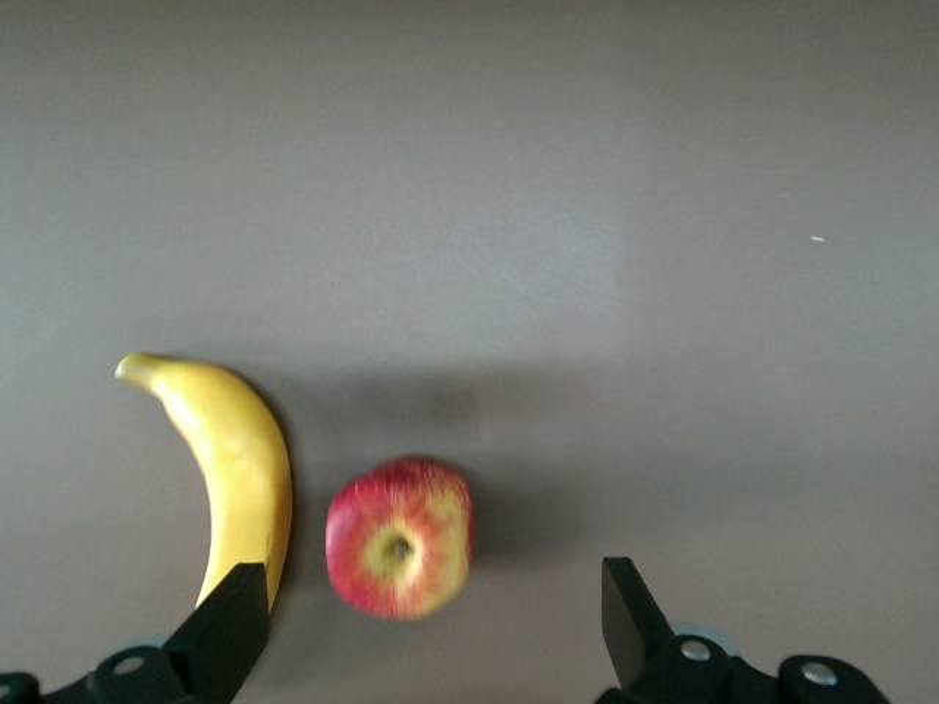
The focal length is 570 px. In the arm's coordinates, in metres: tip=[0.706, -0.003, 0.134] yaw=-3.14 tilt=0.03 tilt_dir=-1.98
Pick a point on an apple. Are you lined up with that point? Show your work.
Apple: pixel (399, 524)
Spot straight below the gripper: (452, 458)
Gap right in the image ≈ -0.023 m
Gap up in the image ≈ -0.017 m
Image right, in the arm's axes = (cos(yaw), sin(yaw)) = (cos(-3.14), sin(-3.14)) = (-1.000, -0.002)
Image up, in the arm's axes = (-sin(yaw), cos(yaw)) = (0.002, -1.000)
Move = gap right * image right + gap up * image up = -0.023 * (-1.000, -0.002) + (-0.017) * (0.002, -1.000) = (0.023, 0.017) m
New position = tip + move = (0.706, -0.003) + (0.023, 0.017) = (0.729, 0.014) m
Length of the move = sqrt(0.023^2 + 0.017^2) = 0.029 m
Lined up (within 0.02 m)? 0.029 >= 0.02, so no
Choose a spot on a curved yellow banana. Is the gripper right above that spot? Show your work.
Curved yellow banana: pixel (229, 429)
Spot straight below the gripper: (452, 458)
Gap right in the image ≈ -0.108 m
Gap up in the image ≈ 0.023 m
Image right, in the arm's axes = (cos(yaw), sin(yaw)) = (cos(-3.14), sin(-3.14)) = (-1.000, -0.002)
Image up, in the arm's axes = (-sin(yaw), cos(yaw)) = (0.002, -1.000)
Move = gap right * image right + gap up * image up = -0.108 * (-1.000, -0.002) + 0.023 * (0.002, -1.000) = (0.108, -0.023) m
New position = tip + move = (0.706, -0.003) + (0.108, -0.023) = (0.814, -0.026) m
Length of the move = sqrt(0.108^2 + (-0.023)^2) = 0.110 m
Lined up (within 0.02 m)? 0.110 >= 0.02, so no
